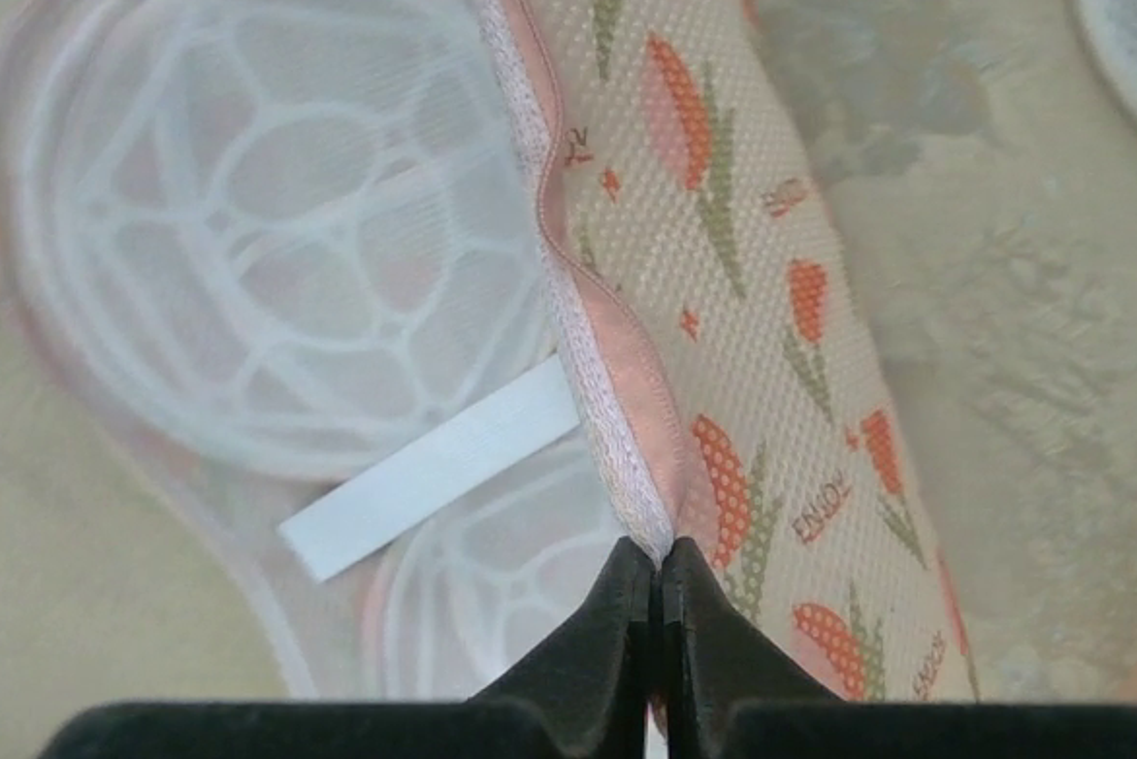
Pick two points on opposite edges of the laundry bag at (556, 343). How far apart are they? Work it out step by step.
Physical size: about 25.9 cm
Endpoints: (30, 343), (872, 343)
Apparent size = 872 - 30 = 842 px
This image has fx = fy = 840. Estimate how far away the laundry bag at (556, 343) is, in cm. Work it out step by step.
Depth = focal length * physical size / apparent size = 840 * 25.9 / 842 = 25.8 cm
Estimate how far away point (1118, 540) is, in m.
0.304
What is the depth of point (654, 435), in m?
0.143
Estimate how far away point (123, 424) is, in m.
0.258
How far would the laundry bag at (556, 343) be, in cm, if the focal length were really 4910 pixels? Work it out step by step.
Depth = focal length * physical size / apparent size = 4910 * 25.9 / 842 = 151.0 cm
